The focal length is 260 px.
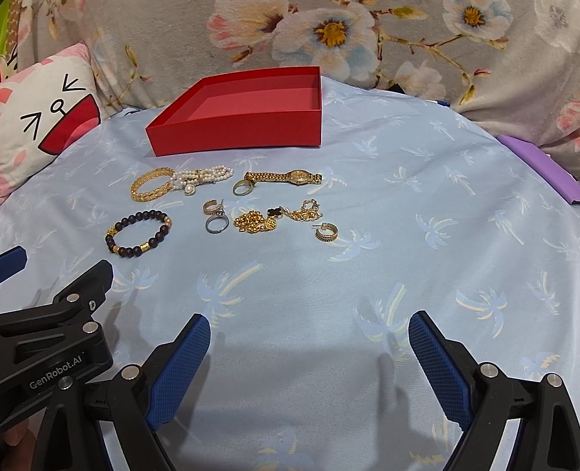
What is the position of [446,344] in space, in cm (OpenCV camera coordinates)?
(5.6, 3.9, 7.7)

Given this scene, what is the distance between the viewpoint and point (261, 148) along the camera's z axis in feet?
1.074

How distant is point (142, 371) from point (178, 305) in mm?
94

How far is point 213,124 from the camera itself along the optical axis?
0.988 ft

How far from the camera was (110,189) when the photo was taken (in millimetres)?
281

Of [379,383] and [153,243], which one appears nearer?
[379,383]

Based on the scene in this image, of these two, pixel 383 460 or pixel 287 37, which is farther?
pixel 287 37

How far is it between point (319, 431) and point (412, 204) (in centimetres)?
21.2

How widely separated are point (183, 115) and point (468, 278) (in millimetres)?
474

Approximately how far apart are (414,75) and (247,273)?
560 millimetres

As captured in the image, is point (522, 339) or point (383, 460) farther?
point (522, 339)

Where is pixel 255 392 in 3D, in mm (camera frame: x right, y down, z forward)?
(-19, 80, 117)

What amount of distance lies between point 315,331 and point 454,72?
603mm

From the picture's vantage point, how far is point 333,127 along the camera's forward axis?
1.222 ft

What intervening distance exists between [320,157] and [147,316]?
250 mm

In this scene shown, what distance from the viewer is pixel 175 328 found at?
0.477 feet

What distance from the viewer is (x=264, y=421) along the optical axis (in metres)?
0.105

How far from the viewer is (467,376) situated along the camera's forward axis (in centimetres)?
5.9

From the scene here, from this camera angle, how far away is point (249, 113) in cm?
28.9

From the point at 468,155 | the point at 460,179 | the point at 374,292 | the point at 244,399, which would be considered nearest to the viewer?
the point at 244,399

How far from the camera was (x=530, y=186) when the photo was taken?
281mm

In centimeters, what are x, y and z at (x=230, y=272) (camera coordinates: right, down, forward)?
(-4.1, 2.6, 17.9)

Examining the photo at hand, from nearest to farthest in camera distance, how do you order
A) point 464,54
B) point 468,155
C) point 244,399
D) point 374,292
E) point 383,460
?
point 383,460 → point 244,399 → point 374,292 → point 468,155 → point 464,54
